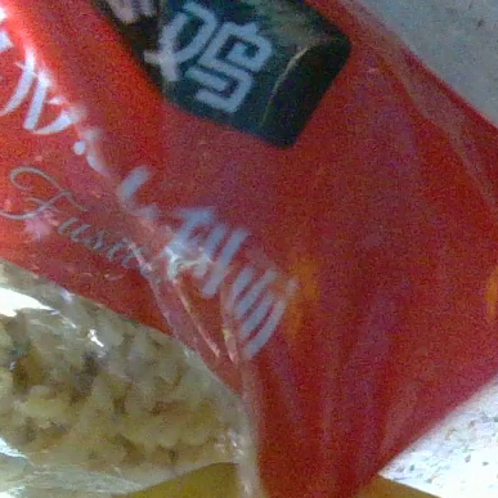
How far is the windowed spaghetti pack located at [79, 198] from the tool's pointing line, up or down, in the wrist camera image?
Answer:
Up by 54 mm
What left-right shift would put the TCP in line with the windowed spaghetti pack located at [79, 198]?
Answer:
Left by 30 mm
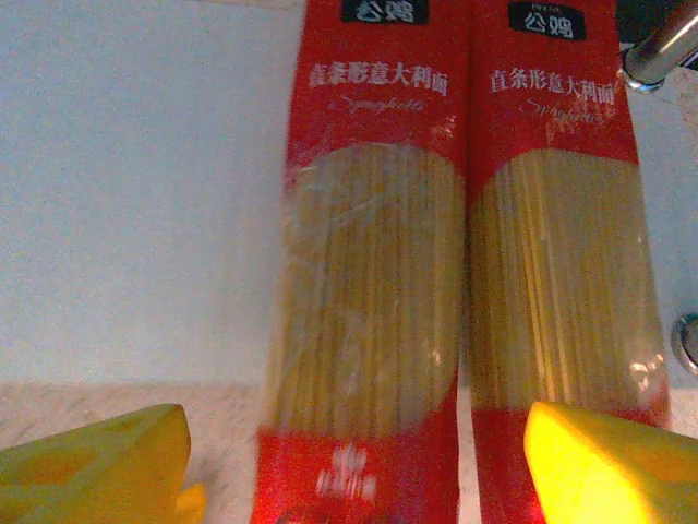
How far is the red pack located at [357, 437] from the tool's pointing line, up or down, in the wrist camera image?
Answer:
Down by 44 mm
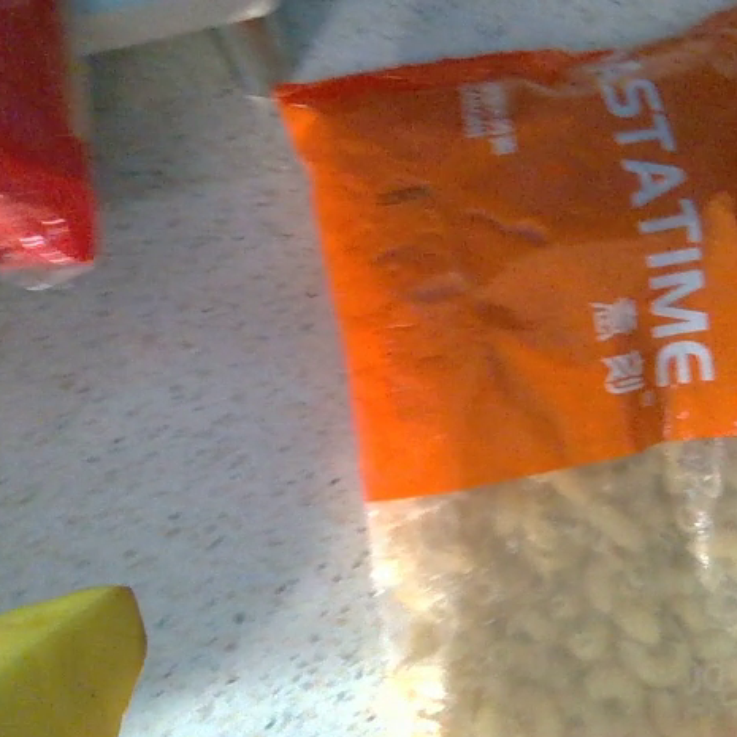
How far is the red bag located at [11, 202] from the tool's pointing line, up or down, in the wrist camera image?
Answer:
Up by 47 mm
